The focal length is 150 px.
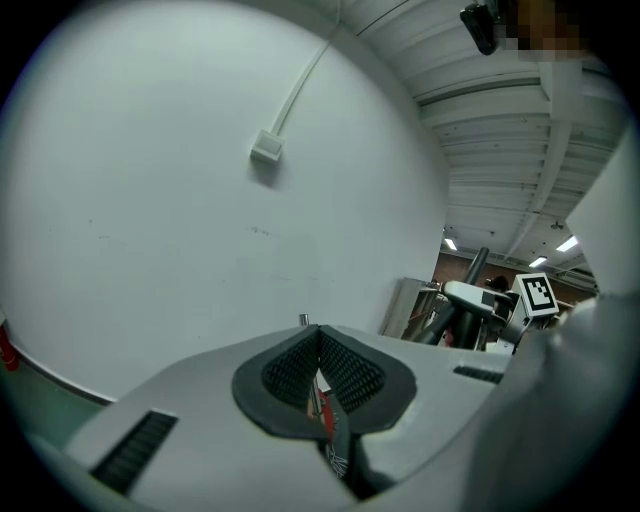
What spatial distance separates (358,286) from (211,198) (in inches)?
30.42

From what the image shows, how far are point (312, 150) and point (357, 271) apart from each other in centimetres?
60.6

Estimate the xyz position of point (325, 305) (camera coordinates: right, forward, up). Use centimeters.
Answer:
(2.3, 70.7, -24.2)

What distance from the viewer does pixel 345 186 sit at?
632mm

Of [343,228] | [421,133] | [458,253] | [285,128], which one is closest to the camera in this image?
[285,128]

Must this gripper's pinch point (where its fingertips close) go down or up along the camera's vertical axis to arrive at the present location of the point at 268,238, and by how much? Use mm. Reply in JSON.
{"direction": "up", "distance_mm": 112}

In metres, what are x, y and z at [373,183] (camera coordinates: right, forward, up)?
(0.278, 0.727, 0.380)

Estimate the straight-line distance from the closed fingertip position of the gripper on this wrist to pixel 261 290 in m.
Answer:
0.474

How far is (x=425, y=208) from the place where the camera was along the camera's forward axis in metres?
1.153

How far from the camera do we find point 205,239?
0.393 m

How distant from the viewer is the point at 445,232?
4150 millimetres

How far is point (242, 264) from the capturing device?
1.539 feet

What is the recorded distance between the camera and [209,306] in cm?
42.8

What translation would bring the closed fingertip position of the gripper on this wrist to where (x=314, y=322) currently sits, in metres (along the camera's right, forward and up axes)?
(-0.038, 0.579, -0.269)

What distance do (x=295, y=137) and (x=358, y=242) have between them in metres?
0.542

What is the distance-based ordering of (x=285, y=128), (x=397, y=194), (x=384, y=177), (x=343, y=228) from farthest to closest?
(x=397, y=194) > (x=384, y=177) > (x=343, y=228) > (x=285, y=128)

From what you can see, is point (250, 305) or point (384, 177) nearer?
point (250, 305)

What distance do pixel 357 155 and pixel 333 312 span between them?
789 millimetres

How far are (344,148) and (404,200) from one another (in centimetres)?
58.6

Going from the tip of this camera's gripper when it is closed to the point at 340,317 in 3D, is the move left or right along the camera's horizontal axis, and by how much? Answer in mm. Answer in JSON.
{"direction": "right", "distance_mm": 100}

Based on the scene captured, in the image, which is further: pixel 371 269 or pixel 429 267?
pixel 429 267

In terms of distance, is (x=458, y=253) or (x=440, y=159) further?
(x=458, y=253)

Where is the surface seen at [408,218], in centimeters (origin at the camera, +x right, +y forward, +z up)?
(64.3, 99.9, 27.2)

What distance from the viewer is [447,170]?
1.466 m

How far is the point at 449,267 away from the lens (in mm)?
4686

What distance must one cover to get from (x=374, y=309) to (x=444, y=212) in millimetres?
1565

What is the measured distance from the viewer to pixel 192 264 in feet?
1.257
